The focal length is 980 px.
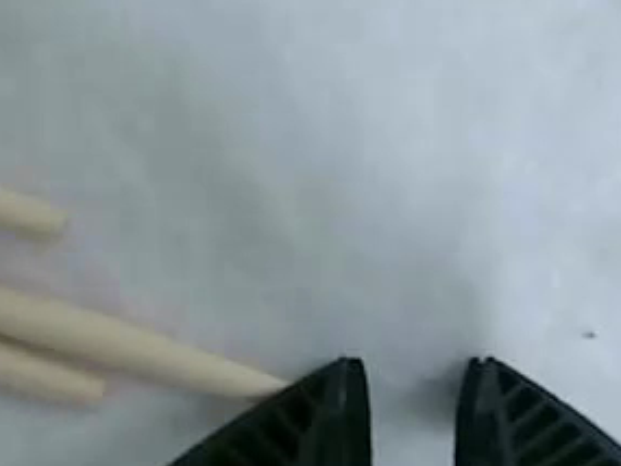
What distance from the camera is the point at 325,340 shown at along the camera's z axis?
14.7cm

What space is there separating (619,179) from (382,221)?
0.037m

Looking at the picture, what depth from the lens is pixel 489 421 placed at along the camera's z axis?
4.82 inches

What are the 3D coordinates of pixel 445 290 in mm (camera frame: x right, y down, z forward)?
(20, 9, 146)

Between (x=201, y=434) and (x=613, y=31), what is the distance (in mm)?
84

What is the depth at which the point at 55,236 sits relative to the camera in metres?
0.139

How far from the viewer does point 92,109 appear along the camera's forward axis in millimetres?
136

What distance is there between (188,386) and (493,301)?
4.7 centimetres

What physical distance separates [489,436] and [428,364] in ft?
0.093

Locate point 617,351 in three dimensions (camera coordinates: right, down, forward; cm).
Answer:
(4.8, 1.9, 15.1)

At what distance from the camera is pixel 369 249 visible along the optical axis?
0.471ft

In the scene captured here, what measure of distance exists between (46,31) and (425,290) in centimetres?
6.3

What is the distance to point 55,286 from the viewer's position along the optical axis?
14.1cm

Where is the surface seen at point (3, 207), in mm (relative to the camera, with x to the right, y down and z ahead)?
(-40, -3, 136)

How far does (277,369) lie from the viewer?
0.146m

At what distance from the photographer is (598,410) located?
0.153m

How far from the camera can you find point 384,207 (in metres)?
0.142

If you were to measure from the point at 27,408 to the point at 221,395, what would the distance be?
2.7 centimetres
